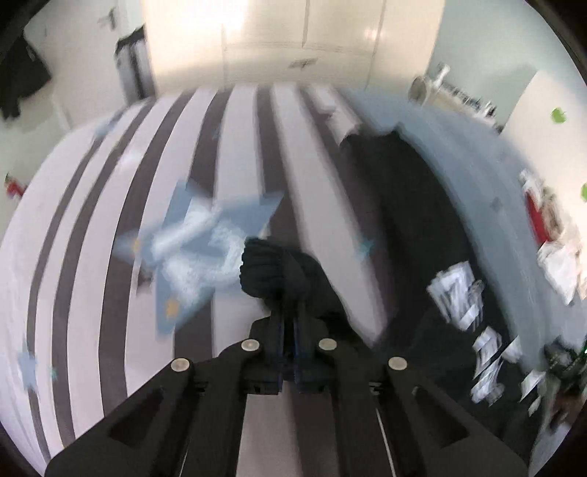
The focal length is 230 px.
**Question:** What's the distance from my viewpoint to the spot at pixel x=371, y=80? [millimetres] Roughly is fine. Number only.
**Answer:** 956

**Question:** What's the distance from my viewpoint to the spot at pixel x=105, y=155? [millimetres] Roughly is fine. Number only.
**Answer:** 291

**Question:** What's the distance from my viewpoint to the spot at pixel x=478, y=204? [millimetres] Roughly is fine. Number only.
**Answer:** 292

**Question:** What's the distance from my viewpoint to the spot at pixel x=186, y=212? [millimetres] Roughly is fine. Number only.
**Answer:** 230

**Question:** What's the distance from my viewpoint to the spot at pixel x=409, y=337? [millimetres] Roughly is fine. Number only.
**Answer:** 170

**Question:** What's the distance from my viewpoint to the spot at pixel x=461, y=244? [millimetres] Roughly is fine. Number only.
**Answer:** 227

